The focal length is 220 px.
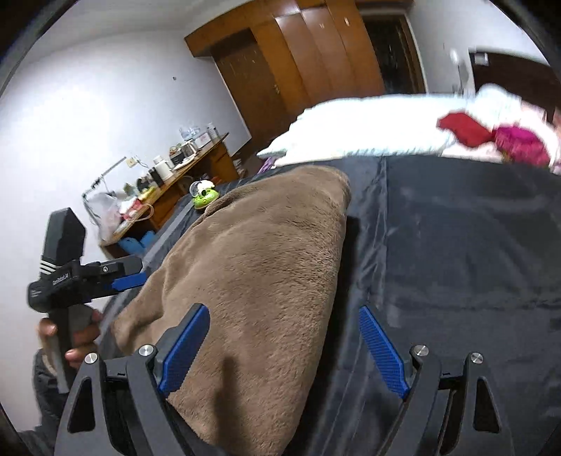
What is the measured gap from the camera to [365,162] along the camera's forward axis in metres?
0.425

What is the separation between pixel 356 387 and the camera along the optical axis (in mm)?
150

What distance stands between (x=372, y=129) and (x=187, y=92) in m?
2.836

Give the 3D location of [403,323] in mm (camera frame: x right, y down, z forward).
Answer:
(114, 73, 174)

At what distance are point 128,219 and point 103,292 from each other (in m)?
1.568

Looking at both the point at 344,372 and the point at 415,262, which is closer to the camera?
the point at 344,372

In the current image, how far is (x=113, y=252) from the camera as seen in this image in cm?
136.5

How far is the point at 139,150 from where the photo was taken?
1.724 m

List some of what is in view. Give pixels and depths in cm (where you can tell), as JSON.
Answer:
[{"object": "dark navy bedsheet", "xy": [456, 263], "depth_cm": 18.8}, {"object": "orange-brown wooden wardrobe", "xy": [302, 60]}]

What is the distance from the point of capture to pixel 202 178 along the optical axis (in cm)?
218.8

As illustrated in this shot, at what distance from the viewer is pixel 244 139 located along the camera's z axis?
3659mm

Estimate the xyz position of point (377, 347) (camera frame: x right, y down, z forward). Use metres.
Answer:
(0.045, 0.047, 0.088)

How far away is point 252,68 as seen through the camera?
2.735 meters

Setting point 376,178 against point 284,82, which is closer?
point 376,178

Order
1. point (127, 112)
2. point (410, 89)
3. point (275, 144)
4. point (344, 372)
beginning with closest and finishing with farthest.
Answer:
point (344, 372) < point (275, 144) < point (127, 112) < point (410, 89)

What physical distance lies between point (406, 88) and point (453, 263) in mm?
4289

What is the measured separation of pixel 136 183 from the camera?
1674 mm

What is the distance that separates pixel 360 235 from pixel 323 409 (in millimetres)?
214
